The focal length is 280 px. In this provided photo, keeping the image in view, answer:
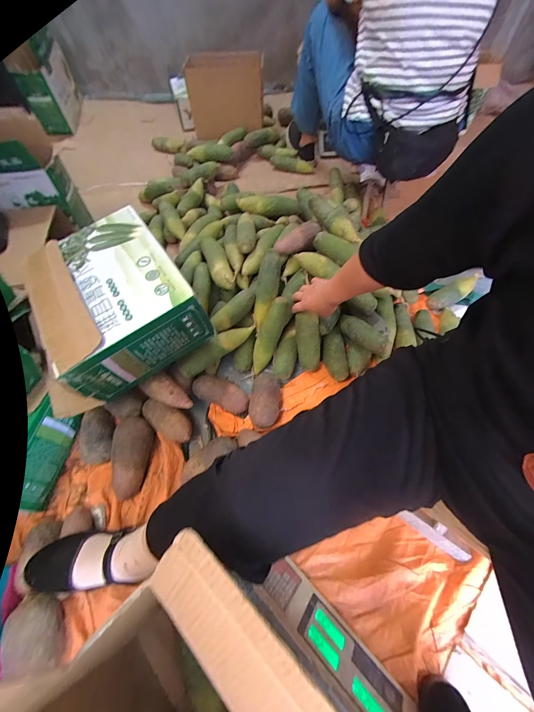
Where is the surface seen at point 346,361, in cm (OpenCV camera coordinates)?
(20.3, 1.3, 71.6)

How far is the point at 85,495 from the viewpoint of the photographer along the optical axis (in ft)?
1.964

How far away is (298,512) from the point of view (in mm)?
256

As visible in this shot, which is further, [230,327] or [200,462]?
[230,327]

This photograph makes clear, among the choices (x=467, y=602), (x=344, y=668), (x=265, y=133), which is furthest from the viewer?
(x=265, y=133)

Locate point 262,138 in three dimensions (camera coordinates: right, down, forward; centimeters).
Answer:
(-2.0, -107.9, 138.6)

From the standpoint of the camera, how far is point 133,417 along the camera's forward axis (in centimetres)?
65.0

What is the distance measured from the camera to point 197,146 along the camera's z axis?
4.004 ft

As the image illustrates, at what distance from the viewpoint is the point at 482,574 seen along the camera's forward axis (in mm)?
521

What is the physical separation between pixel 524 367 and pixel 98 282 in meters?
0.638

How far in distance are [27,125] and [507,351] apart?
53.38 inches

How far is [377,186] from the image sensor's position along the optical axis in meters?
1.185

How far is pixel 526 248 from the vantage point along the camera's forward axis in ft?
0.585

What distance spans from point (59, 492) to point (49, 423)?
16.1cm

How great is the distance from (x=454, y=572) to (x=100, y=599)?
2.137ft

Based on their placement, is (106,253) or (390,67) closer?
(106,253)

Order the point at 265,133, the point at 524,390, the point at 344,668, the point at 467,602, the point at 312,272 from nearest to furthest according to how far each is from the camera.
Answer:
the point at 524,390, the point at 344,668, the point at 467,602, the point at 312,272, the point at 265,133

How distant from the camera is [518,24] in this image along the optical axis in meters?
1.669

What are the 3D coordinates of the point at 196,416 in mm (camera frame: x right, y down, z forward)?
(-175, 149, 693)

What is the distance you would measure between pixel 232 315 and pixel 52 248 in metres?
0.418

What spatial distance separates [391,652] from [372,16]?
4.450 ft

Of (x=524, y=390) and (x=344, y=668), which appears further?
(x=344, y=668)

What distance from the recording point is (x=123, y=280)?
53.4 cm
